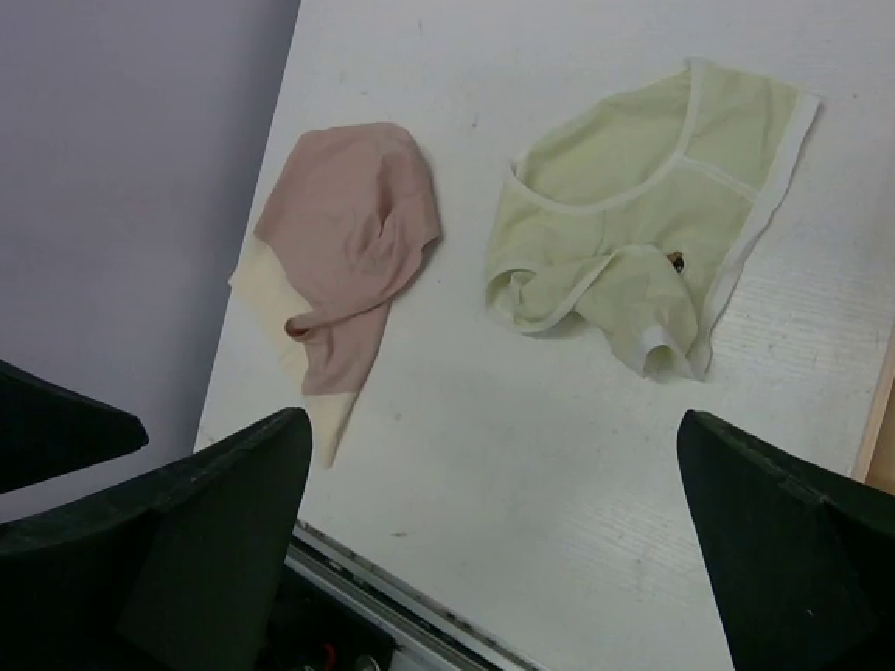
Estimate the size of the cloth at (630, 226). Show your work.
True size ≈ 20.9 cm
Endpoints: (593, 324), (693, 61)
Size in the image = √((693 - 593)² + (324 - 61)²) = 281 px
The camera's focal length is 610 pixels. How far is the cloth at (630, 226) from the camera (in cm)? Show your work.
Distance = focal length · true size / size in the image = 610 · 20.9 / 281 = 45.4 cm
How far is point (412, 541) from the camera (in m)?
0.546
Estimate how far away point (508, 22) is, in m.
0.546
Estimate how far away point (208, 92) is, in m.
0.678
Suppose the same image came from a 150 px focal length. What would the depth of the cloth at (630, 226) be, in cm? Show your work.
Distance = focal length · true size / size in the image = 150 · 20.9 / 281 = 11.2 cm
